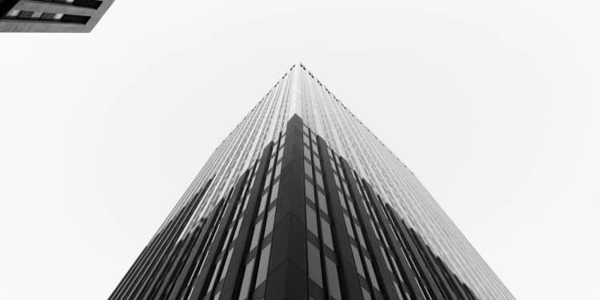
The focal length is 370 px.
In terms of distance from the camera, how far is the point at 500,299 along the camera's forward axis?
204 ft

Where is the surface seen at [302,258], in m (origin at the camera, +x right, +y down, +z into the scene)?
(0.13, 4.90, 16.84)

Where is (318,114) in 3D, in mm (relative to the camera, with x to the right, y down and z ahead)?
(2884, -5400, 57000)

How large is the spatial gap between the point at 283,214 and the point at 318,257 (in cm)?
320

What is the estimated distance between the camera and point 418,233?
48.0 metres

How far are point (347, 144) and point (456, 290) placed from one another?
2575 centimetres

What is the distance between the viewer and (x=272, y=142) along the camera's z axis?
37.2 m

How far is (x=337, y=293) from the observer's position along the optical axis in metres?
17.1

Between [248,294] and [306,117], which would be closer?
[248,294]

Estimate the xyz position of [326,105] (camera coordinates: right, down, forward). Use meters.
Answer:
(5.44, -9.37, 77.75)

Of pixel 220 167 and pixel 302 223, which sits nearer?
pixel 302 223

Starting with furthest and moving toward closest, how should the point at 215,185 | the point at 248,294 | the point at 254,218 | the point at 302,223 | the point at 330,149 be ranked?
1. the point at 215,185
2. the point at 330,149
3. the point at 254,218
4. the point at 302,223
5. the point at 248,294

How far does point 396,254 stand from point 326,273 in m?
14.0

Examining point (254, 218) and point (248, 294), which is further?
point (254, 218)

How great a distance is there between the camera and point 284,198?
22.2 m

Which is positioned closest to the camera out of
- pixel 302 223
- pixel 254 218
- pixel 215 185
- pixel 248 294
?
pixel 248 294

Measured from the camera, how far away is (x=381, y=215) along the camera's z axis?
3694cm

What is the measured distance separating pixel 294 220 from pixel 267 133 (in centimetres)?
2691

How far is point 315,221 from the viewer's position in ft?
71.7

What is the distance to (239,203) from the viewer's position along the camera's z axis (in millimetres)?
30797

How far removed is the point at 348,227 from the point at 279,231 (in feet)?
25.6

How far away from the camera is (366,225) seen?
94.6ft

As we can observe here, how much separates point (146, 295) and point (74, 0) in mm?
26547
